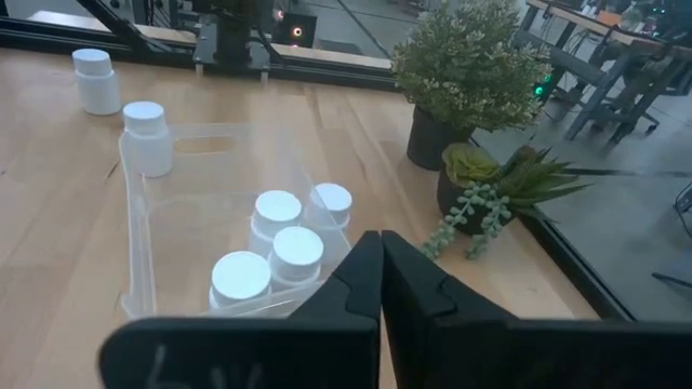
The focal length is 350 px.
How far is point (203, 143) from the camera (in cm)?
38.7
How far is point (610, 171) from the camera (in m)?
2.878
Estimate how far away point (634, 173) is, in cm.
292.9
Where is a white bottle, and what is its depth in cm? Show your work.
Pixel: (94, 74)
Edge pixels: (90, 49), (103, 115)
Size in pixels = sqrt((103 - 90)**2 + (115 - 49)**2) = 67 px
Real size ~ 7.7 cm
Distance from the camera = focal length * real size / size in pixels = 350 * 7.7 / 67 = 40.2 cm
